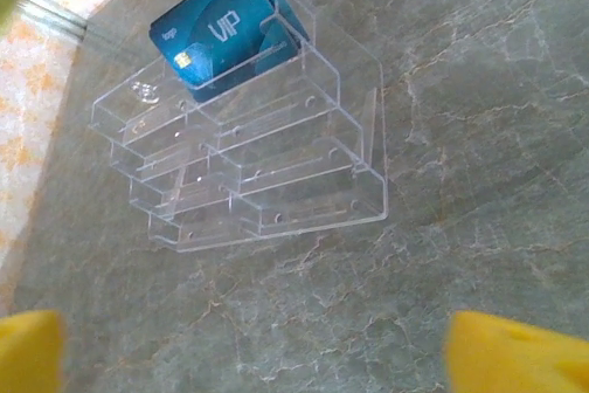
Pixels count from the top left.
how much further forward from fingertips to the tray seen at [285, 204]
19.9 cm

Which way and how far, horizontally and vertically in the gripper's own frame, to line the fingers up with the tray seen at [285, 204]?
Right by 2.1 cm, then down by 9.0 cm

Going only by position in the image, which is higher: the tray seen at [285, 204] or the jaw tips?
The tray seen at [285, 204]

